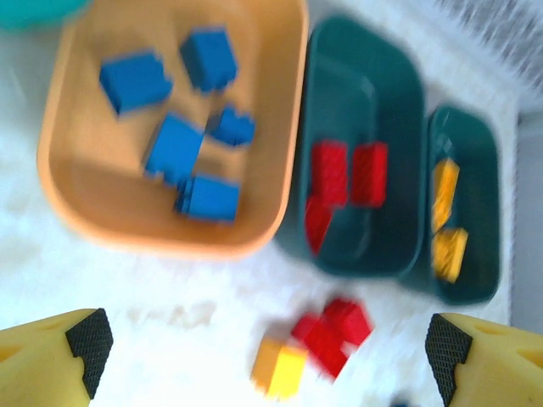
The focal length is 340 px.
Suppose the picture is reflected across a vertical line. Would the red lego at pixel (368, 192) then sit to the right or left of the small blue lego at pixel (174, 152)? left
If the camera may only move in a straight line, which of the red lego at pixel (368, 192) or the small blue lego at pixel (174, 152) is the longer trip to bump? the red lego
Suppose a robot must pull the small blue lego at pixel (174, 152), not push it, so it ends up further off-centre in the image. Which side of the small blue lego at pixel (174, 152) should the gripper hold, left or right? left
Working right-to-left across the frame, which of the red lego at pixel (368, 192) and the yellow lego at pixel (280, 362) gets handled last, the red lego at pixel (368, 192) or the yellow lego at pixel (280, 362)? the yellow lego
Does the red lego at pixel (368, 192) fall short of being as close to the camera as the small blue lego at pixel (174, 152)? yes
